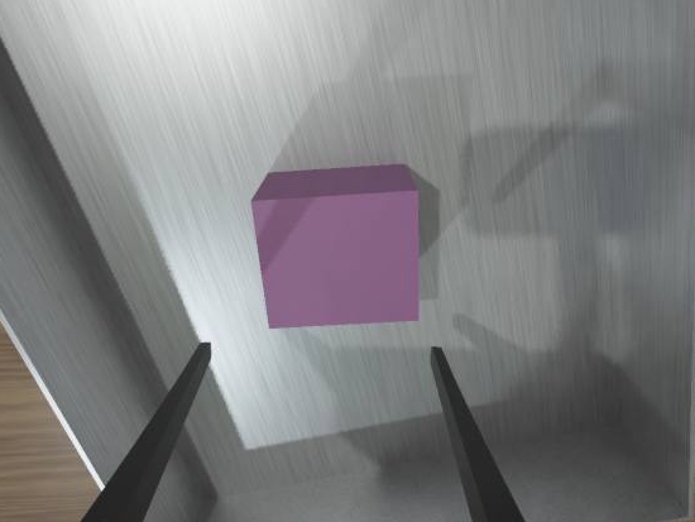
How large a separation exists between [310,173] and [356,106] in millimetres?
32

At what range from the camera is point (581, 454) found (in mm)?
246

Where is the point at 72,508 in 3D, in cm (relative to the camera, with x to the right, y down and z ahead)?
(-15.9, 14.3, 28.5)

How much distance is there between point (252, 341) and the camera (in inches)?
9.29

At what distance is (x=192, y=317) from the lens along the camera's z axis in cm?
23.1

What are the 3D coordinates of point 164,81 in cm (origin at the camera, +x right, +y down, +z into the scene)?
(-7.1, -7.0, 18.8)

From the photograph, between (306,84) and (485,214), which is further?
(485,214)

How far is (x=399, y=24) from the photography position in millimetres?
181

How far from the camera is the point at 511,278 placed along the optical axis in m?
0.223

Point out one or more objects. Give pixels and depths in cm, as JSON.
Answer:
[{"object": "block", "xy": [338, 245], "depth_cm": 17.2}, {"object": "bin", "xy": [324, 65], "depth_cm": 18.6}]

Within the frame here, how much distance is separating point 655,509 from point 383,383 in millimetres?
126

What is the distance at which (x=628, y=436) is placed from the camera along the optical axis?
9.81 inches

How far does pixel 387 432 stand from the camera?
0.259 m

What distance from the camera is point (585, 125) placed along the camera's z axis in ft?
0.643

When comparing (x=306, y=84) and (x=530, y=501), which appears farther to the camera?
(x=530, y=501)

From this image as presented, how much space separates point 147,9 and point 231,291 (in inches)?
4.67
